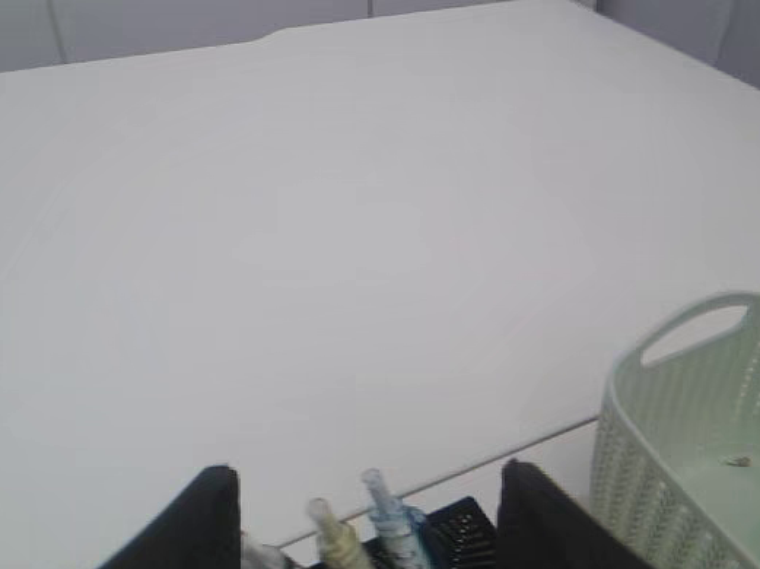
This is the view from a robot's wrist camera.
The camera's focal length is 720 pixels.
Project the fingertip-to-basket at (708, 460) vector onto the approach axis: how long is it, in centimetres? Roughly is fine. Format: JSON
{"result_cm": 22}

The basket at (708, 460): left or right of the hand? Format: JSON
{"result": "right"}

